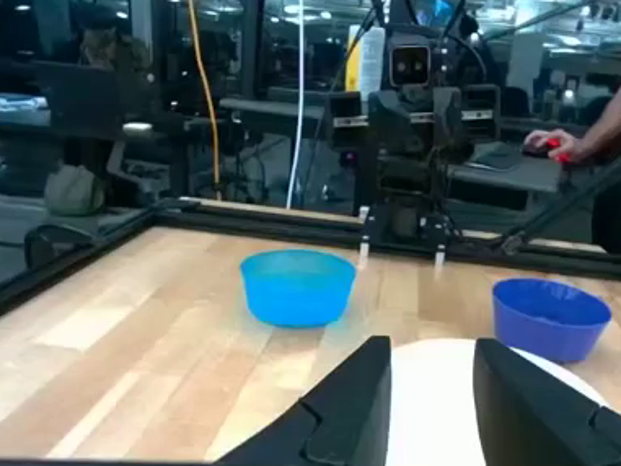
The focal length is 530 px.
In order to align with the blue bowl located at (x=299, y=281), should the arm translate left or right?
Left, as far as I can tell.

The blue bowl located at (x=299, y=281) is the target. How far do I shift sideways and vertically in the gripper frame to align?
The gripper should go 0.093 metres to the left and 0.135 metres down.

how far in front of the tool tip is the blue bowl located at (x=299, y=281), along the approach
That'd be 0.389 metres.

